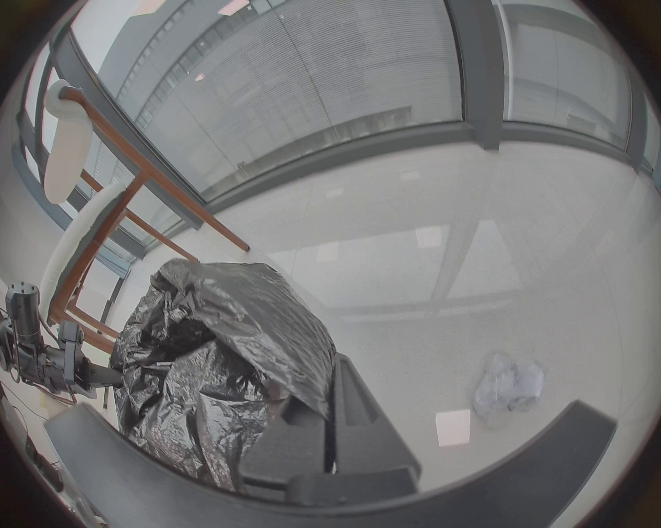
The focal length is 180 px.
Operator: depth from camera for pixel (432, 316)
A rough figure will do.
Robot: roughly 28 centimeters
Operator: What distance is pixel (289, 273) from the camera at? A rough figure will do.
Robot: roughly 46 centimeters
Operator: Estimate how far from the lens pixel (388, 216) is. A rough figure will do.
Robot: roughly 43 centimeters
